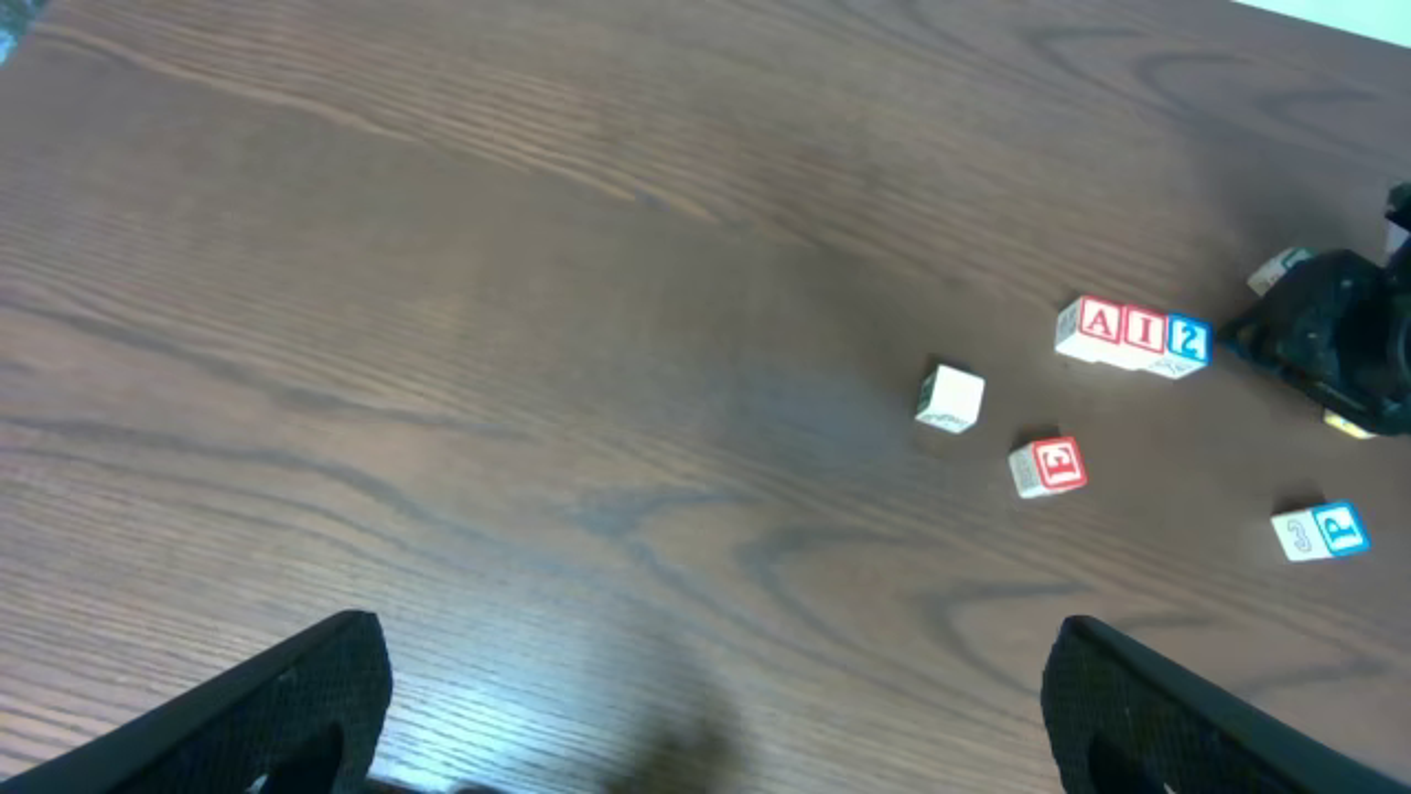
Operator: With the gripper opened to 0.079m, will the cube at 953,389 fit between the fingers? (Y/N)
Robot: Y.
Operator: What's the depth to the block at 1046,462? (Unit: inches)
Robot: 17.1in.
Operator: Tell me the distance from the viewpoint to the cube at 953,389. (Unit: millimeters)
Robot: 444mm.
